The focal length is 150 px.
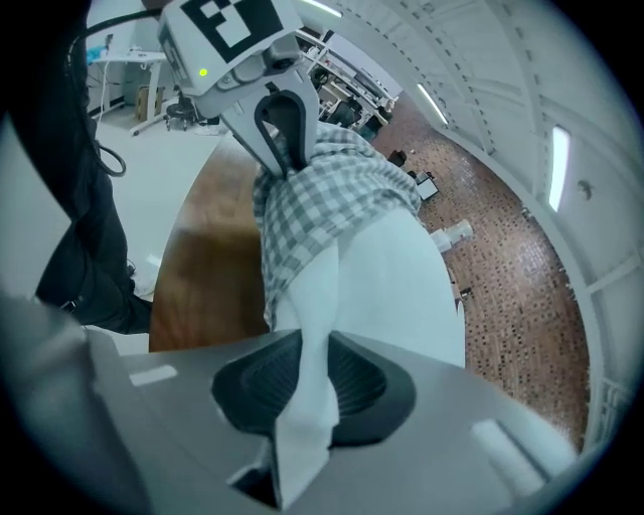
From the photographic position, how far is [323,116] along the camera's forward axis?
257.8cm

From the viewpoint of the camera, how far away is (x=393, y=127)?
14.264ft

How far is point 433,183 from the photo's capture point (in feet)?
8.856

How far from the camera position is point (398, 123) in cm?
416.8

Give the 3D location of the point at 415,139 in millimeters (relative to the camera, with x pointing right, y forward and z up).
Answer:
(2874, 3550, 3492)

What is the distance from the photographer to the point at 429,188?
2.778m

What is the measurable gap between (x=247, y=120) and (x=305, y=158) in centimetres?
8.6

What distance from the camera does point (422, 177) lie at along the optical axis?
112.60 inches

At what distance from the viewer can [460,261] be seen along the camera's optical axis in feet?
7.006

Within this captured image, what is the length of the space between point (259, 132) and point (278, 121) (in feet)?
0.194

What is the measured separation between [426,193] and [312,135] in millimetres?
3754

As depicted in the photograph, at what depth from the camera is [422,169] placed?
3251 millimetres

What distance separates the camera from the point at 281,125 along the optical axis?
0.159 metres

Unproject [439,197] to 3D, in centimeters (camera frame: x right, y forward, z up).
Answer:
(262.6, 276.9, 124.5)

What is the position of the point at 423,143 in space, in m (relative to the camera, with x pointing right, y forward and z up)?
(2.937, 3.309, 3.172)
